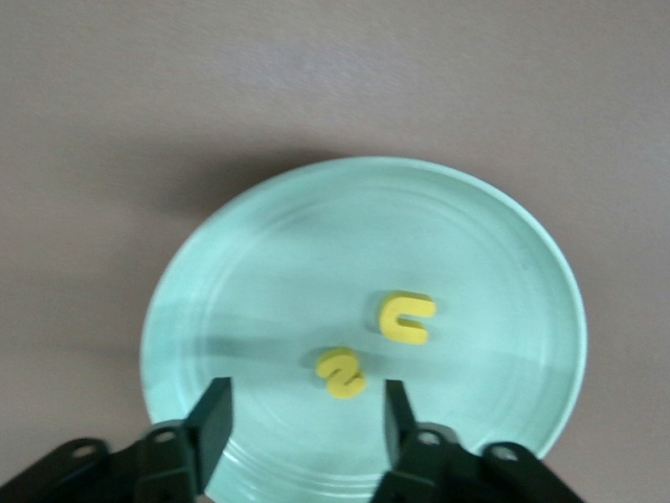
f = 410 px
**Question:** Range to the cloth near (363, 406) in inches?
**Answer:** I'd need a view that shows the cloth, and this one doesn't.

**Question:** Could you estimate how far point (77, 176) is from the camera in inches?
**Answer:** Along the camera's viewing axis, point (77, 176) is 6.9 inches out.

**Question:** Where in the image can you see a green plate?
**Answer:** (451, 242)

**Question:** Is it more than 20 inches from the camera to point (354, 191)? Reply YES or NO.
**Answer:** NO.

